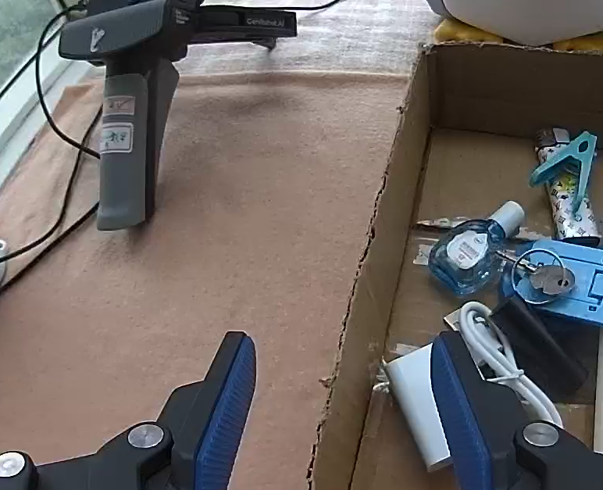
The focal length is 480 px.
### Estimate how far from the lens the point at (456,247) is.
8.6 inches

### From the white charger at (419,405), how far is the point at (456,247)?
3.1 inches

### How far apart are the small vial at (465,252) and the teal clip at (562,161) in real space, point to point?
3.2 inches

